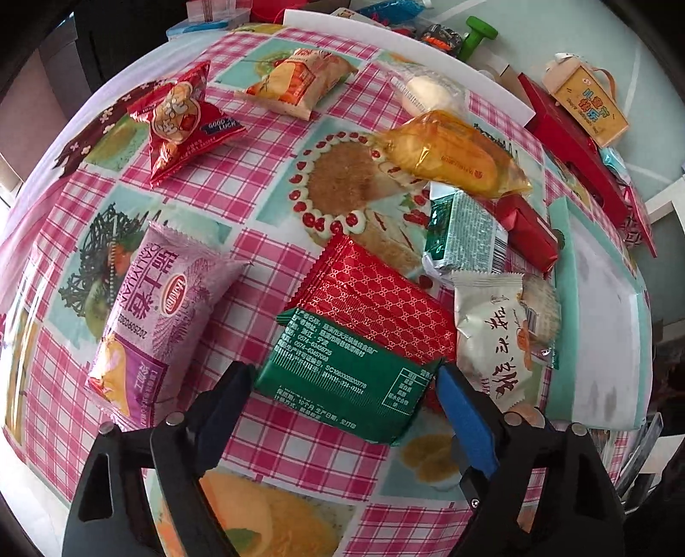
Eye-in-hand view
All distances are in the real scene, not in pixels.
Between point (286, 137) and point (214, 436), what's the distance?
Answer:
Approx. 18.5 cm.
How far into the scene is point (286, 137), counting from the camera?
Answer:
Approx. 16.3 cm.
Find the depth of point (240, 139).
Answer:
Approx. 15.6 cm.
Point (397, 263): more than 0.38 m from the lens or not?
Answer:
Nope.
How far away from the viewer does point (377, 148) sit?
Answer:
Approx. 17.9 cm.
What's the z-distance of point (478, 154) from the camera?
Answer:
Approx. 14.2 cm.
